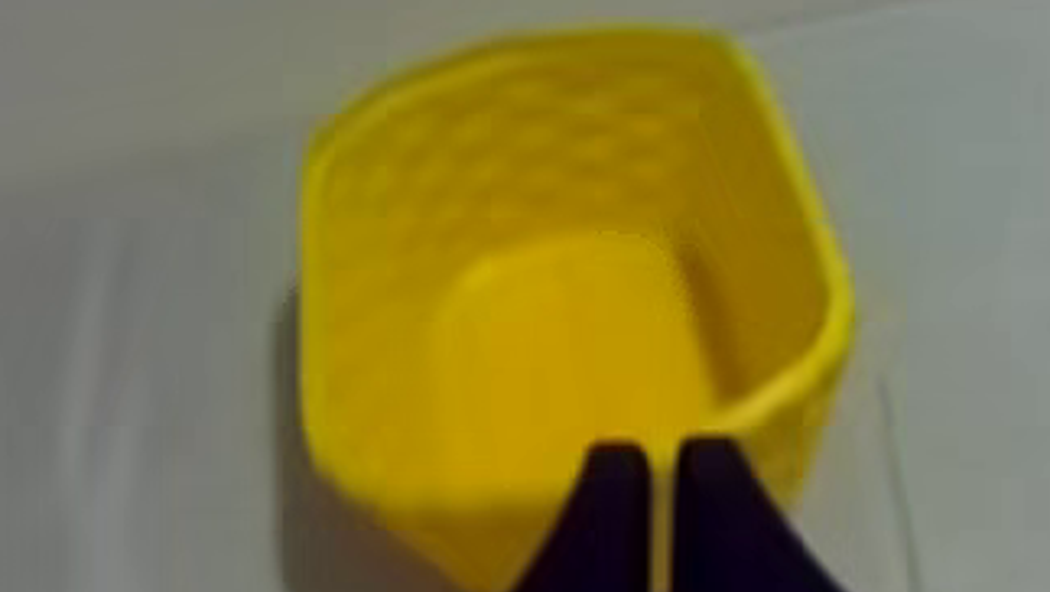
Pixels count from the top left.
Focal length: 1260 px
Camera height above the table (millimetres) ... 431
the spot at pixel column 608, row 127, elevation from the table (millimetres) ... 62
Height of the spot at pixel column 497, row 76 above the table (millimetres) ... 101
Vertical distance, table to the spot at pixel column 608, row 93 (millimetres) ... 80
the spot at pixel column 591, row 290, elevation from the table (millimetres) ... 0
